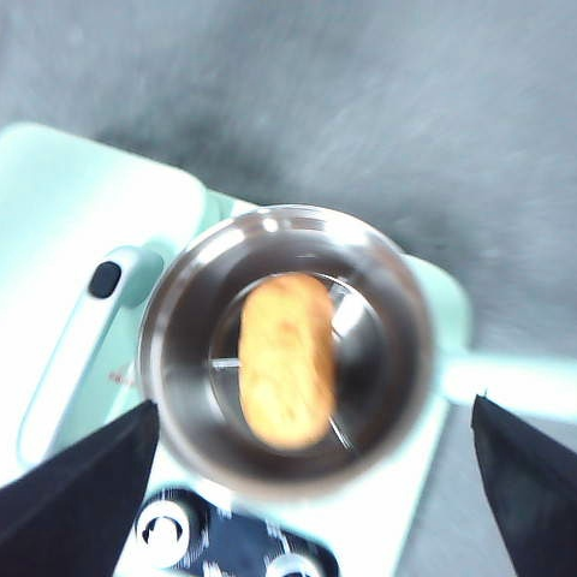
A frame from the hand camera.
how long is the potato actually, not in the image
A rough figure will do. It's 90 mm long.
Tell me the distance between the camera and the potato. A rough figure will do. Close to 272 mm.
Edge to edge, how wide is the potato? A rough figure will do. 48 mm wide.
